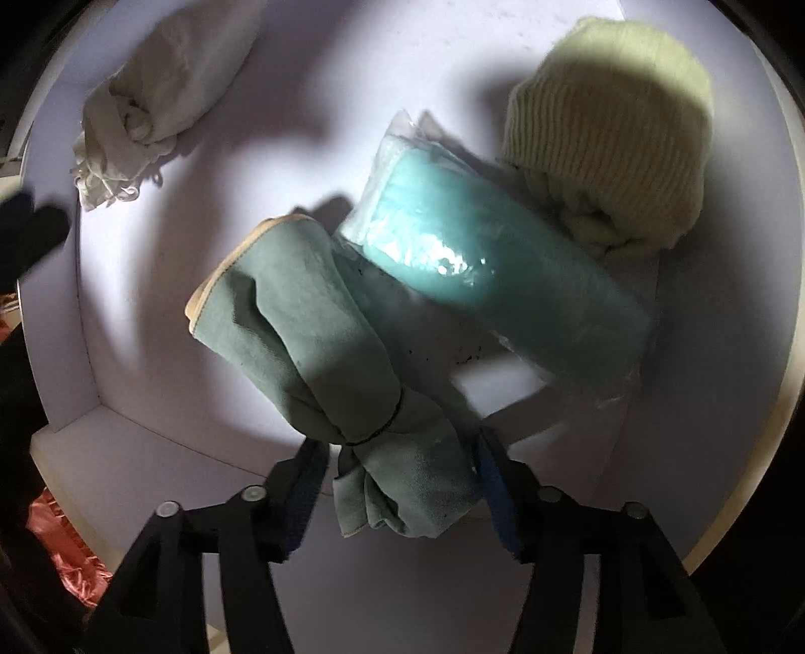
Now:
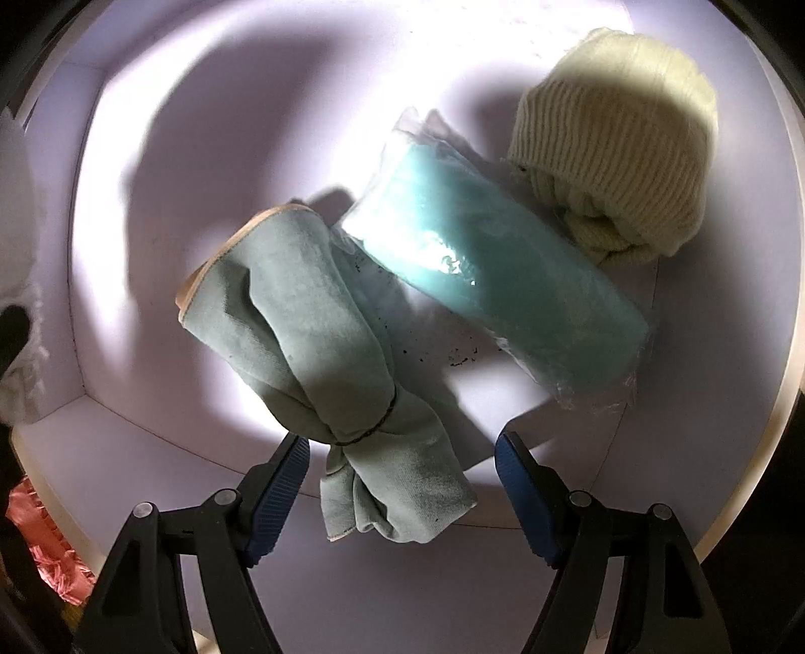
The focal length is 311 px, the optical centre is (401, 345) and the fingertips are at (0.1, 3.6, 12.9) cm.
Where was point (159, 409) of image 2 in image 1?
[175, 416]
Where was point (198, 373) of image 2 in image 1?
[211, 381]
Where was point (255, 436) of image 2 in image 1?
[269, 439]
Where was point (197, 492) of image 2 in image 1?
[215, 493]
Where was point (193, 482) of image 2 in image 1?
[210, 483]
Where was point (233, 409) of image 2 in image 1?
[247, 414]
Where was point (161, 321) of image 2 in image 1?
[173, 332]
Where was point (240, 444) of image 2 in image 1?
[255, 446]
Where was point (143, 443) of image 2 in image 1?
[160, 449]
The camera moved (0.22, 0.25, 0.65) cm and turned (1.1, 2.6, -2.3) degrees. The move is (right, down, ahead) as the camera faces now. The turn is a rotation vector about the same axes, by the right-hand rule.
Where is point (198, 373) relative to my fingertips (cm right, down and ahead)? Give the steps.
Match in image 1: (211, 381)
Lens distortion: too large to triangulate
Depth ≈ 14.4 cm
Right of the camera ≈ -11.1 cm
Down from the camera ≈ 1.5 cm
From the fingertips = (right, down, depth) − fingertips = (-11.1, 1.5, 14.4) − (0.1, 3.6, 12.9) = (-11.2, -2.1, 1.5) cm
If I closed now, would that point be between the fingertips? no
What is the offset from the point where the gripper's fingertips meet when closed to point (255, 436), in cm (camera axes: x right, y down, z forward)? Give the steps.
Match in image 1: (269, 439)
Lens distortion: too large to triangulate
Depth ≈ 14.8 cm
Right of the camera ≈ -7.8 cm
Down from the camera ≈ 4.8 cm
From the fingertips = (right, down, depth) − fingertips = (-7.8, 4.8, 14.8) − (0.1, 3.6, 12.9) = (-7.9, 1.2, 1.9) cm
If I closed now, would that point be between the fingertips? no
